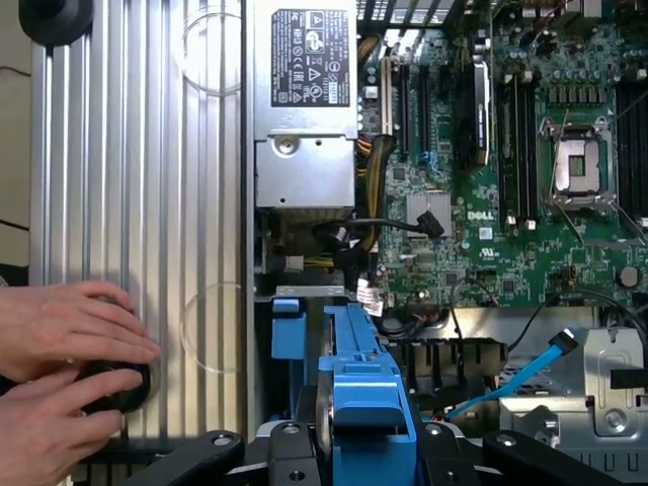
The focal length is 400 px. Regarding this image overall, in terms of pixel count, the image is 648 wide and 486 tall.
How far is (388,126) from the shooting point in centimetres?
39.1

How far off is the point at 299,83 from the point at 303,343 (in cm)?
16.8

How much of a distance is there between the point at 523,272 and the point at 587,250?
71 mm

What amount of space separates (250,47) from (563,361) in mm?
355

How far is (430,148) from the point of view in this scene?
1.299 ft

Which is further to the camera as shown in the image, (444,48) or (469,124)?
(444,48)

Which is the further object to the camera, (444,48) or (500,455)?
(444,48)

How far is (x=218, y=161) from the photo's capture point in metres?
0.425

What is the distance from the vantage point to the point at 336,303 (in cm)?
26.8

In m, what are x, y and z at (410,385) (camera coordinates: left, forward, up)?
(-0.071, 0.324, -0.112)

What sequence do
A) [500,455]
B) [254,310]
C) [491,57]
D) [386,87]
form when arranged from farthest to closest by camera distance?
[386,87] → [491,57] → [254,310] → [500,455]

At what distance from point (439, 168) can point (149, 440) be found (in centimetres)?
41.2

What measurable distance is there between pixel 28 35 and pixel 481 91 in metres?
0.463

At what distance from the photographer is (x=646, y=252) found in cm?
40.8

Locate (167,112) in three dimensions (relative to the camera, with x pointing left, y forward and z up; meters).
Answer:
(0.167, 0.425, 0.145)

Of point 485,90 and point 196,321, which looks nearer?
point 485,90

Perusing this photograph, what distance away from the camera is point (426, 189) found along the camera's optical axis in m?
0.405

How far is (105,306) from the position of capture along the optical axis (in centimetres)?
36.9

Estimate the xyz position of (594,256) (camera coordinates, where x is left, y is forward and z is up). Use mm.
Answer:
(-280, 407, -9)

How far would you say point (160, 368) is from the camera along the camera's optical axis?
41.7 cm

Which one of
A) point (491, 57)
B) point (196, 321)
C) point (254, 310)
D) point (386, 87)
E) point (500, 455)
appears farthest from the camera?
point (196, 321)

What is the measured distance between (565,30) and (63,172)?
0.546m

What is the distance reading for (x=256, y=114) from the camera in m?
0.253
